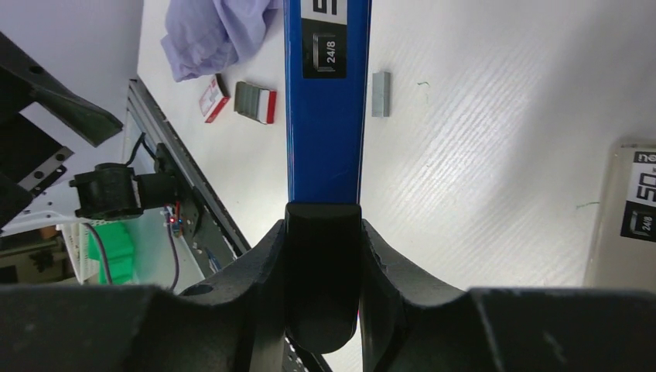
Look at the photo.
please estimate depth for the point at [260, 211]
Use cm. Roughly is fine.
44cm
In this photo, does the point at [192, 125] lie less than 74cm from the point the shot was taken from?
Yes
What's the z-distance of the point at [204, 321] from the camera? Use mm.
47mm
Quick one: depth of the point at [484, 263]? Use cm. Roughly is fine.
24cm
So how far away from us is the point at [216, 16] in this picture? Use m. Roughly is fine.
0.35m
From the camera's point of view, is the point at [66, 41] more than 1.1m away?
No
